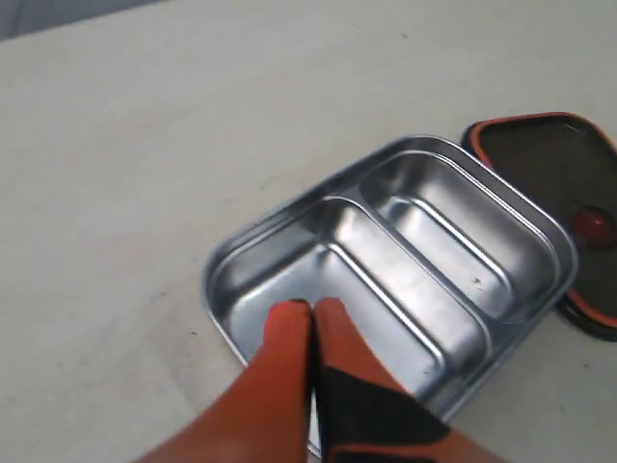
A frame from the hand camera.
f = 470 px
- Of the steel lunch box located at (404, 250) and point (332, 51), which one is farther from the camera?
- Point (332, 51) is the more distant one.
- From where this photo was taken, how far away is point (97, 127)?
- Close to 39.8 cm.
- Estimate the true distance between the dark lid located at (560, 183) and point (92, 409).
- Around 40.6 cm, point to point.
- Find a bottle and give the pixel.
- I don't see any bottle in this image.
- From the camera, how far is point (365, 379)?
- Close to 8.0 cm.
